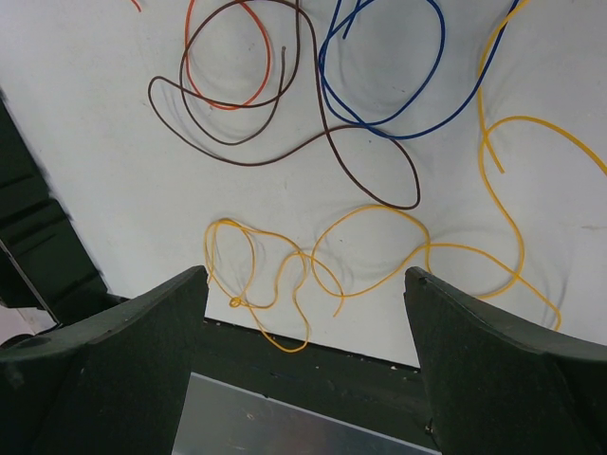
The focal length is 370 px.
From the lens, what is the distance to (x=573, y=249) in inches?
9.00

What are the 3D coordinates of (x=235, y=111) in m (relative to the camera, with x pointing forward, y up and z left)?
(0.277, 0.089, 0.054)

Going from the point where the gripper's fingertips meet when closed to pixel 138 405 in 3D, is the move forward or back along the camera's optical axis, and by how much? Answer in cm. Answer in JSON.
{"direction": "back", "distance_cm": 6.0}

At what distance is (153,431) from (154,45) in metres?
0.27

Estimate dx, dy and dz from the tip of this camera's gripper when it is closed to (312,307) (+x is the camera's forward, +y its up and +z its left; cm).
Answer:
(20.9, -5.8, -0.6)

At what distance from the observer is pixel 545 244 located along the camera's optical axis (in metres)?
0.23

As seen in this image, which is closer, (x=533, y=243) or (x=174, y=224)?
(x=533, y=243)

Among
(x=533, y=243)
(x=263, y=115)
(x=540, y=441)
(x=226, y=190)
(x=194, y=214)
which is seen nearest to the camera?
(x=540, y=441)

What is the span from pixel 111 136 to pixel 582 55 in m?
0.36

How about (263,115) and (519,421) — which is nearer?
(519,421)

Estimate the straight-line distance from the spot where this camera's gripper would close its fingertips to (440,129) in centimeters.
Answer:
13.5

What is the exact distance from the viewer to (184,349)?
12.1cm

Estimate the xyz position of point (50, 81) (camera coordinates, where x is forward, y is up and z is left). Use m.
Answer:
(0.343, 0.139, 0.240)

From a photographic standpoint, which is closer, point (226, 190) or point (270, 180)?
point (270, 180)

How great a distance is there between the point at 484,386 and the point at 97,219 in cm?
45.9

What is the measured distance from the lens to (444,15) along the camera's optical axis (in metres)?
0.19

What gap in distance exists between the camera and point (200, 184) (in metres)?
0.33

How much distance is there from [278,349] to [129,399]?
347 mm

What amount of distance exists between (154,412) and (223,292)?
31.4cm

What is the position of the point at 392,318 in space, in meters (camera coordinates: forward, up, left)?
(0.323, -0.077, -0.073)

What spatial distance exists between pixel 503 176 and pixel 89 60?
1.093ft

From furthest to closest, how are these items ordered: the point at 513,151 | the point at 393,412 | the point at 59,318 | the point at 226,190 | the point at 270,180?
the point at 59,318, the point at 393,412, the point at 226,190, the point at 270,180, the point at 513,151

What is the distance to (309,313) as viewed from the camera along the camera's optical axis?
366mm

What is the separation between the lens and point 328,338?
375 millimetres

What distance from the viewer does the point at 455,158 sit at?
0.23 m

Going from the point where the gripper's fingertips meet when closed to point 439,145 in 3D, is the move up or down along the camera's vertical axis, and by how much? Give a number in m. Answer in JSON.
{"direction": "up", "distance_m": 0.069}

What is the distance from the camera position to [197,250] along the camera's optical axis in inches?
15.22
